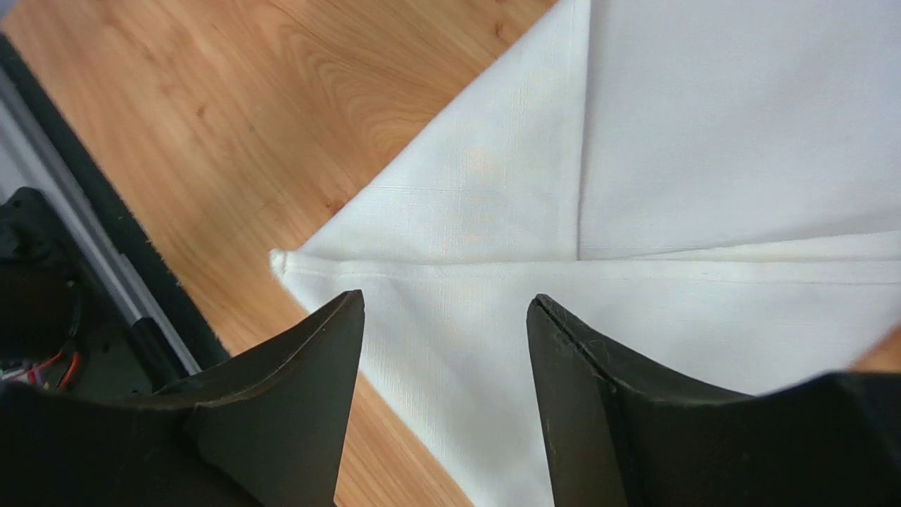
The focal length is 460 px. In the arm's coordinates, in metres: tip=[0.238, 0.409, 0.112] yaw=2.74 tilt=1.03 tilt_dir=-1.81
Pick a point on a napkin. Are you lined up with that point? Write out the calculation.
Napkin: pixel (687, 159)
Where the gripper would land if lowered straight down: (493, 306)
Gap right in the image ≈ 0.100 m
Gap up in the image ≈ 0.073 m
Image right, in the arm's axes = (cos(yaw), sin(yaw)) = (cos(2.74), sin(2.74)) = (-0.920, 0.391)
Image up, in the arm's axes = (-sin(yaw), cos(yaw)) = (-0.391, -0.920)
Move = gap right × image right + gap up × image up = 0.100 × (-0.920, 0.391) + 0.073 × (-0.391, -0.920) = (-0.121, -0.028) m
New position = tip + move = (0.238, 0.409) + (-0.121, -0.028) = (0.117, 0.381) m
Length of the move = √((-0.121)² + (-0.028)²) = 0.124 m
Lined up (within 0.02 m)? 0.124 ≥ 0.02, so no
